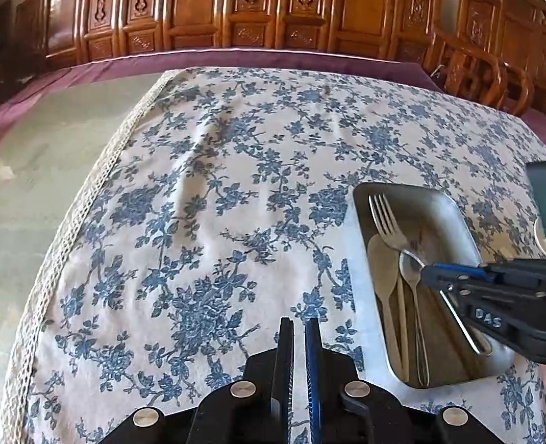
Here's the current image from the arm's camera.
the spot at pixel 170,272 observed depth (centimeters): 29
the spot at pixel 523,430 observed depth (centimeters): 17
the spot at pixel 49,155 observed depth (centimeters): 44
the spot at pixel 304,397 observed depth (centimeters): 22
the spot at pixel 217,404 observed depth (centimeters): 7
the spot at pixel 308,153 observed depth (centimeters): 43
